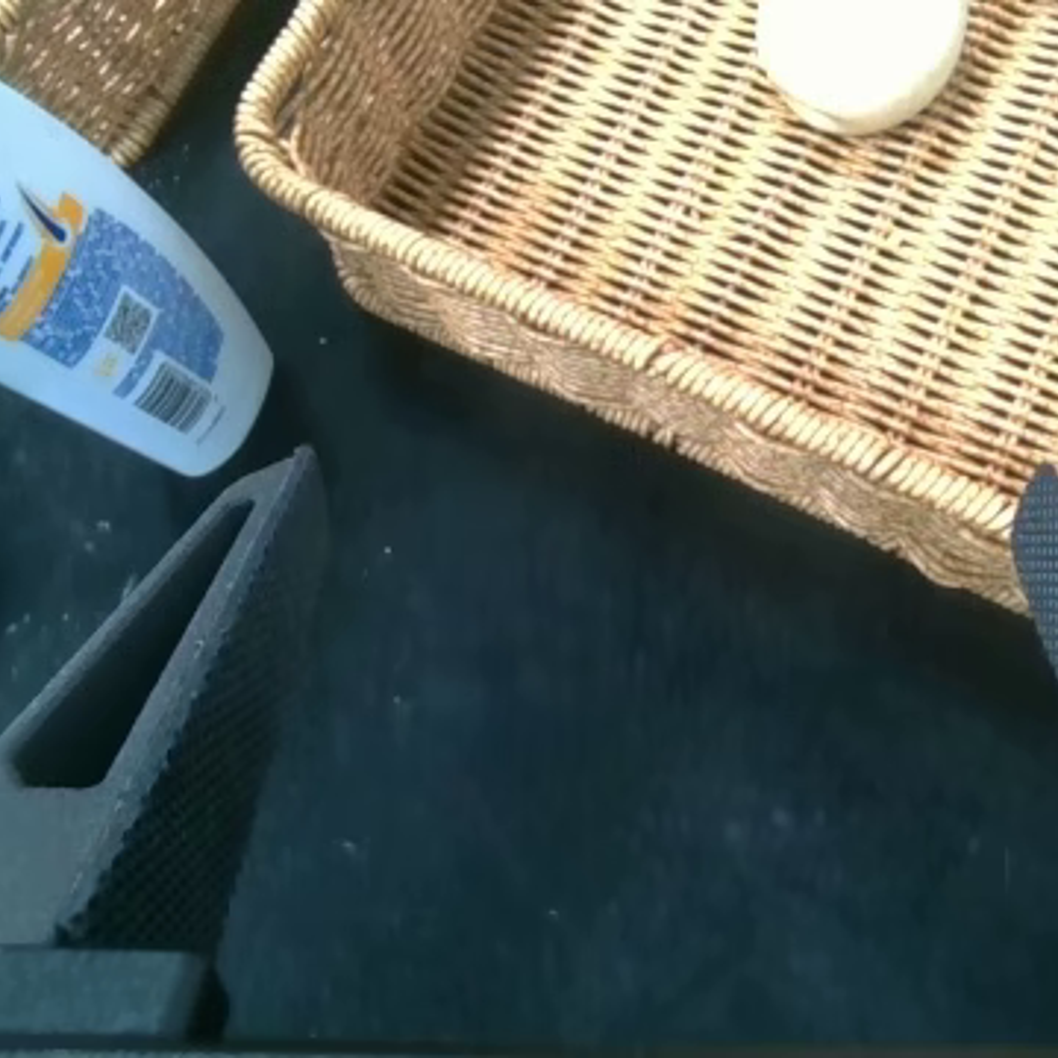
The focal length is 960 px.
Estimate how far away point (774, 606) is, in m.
0.264
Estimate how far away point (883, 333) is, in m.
0.273
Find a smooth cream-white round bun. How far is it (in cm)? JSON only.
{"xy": [856, 57], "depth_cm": 26.4}
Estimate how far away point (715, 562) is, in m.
0.270
